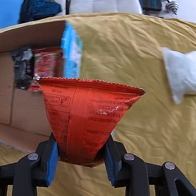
Q1. Tell me the distance between the camera and the yellow tablecloth at (149,122). (in cm) Number only.
A1. 28.4

Q2. Tell me the distance between the camera and the orange-red snack bag at (81,113). (in cm) Number only.
A2. 8.2

Q3. Tell me the distance between the camera and the spot at pixel (102,133). (in cm) Number only.
A3. 8.4

